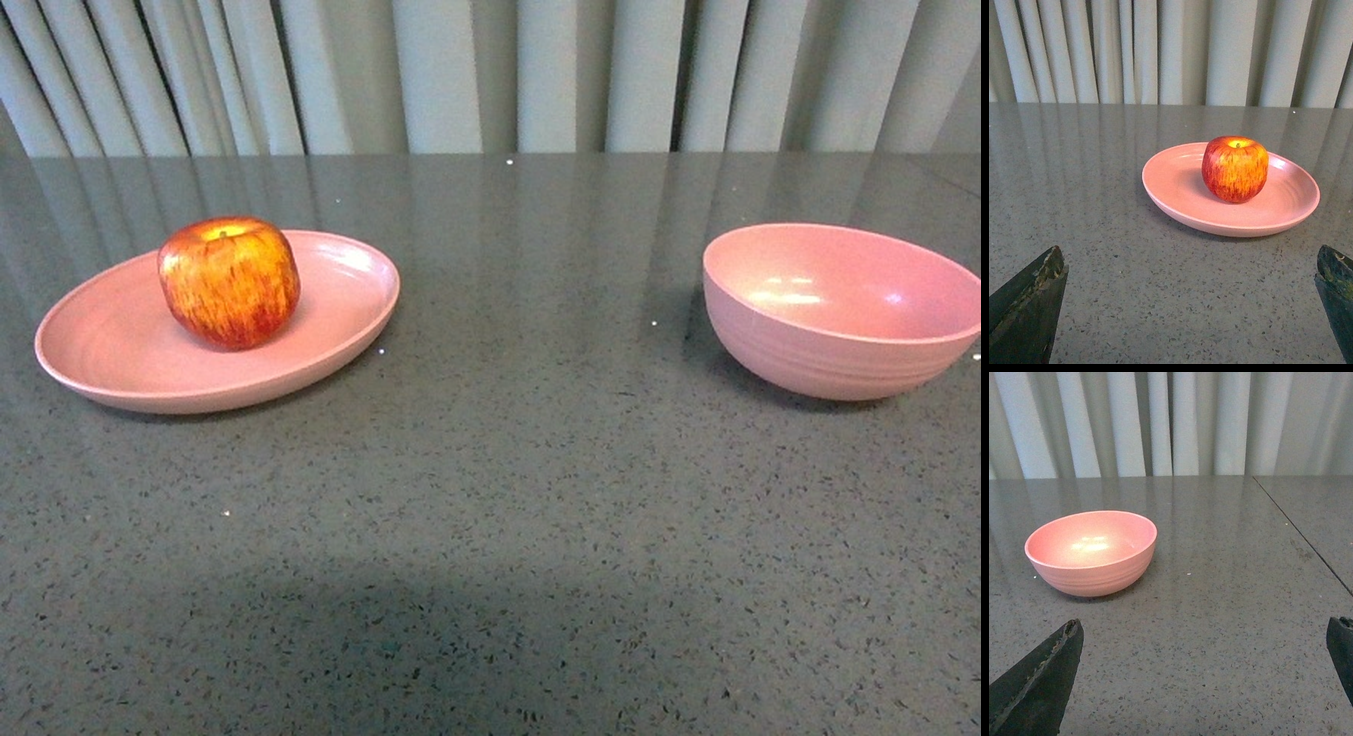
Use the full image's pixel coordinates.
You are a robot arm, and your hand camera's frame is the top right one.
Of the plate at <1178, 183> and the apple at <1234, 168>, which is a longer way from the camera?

The plate

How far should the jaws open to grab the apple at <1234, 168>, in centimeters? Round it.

Approx. 7 cm

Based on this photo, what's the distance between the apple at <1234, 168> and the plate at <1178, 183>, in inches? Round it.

Approx. 3 in

